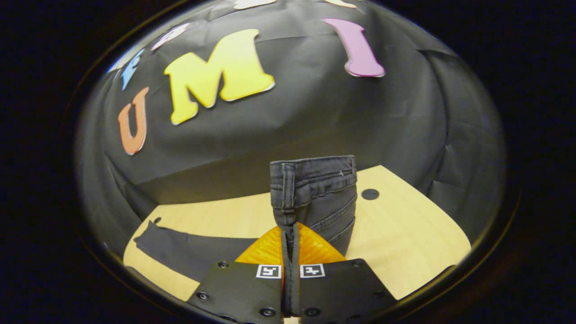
Report the depth value at the spot at pixel (389, 179). Measure in centimeters. Use a full sentence. The depth of the spot at pixel (389, 179) is 39.3 cm.
What is the Euclidean distance between the spot at pixel (237, 150) and the jeans at (314, 198) (centimeters)? Use a full sentence. The 3D distance between the spot at pixel (237, 150) and the jeans at (314, 198) comes to 35.5 cm.
From the camera, how far is the spot at pixel (331, 84) (centimeters)? Use a full sentence. By my estimate, the spot at pixel (331, 84) is 34.6 cm from the camera.
